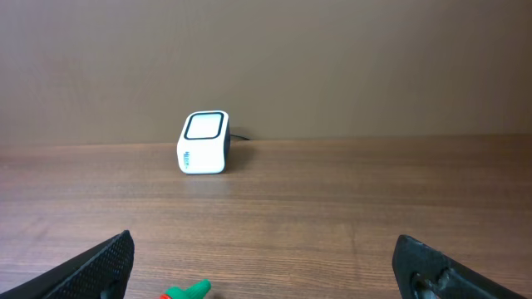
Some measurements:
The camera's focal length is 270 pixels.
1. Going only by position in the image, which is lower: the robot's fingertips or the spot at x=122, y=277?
The spot at x=122, y=277
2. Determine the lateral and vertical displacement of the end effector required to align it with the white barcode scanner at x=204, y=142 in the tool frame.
Left: 11.3 centimeters, down: 12.6 centimeters
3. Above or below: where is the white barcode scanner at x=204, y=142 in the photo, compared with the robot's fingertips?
Above
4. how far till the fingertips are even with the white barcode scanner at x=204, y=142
Roughly 38.6 centimeters
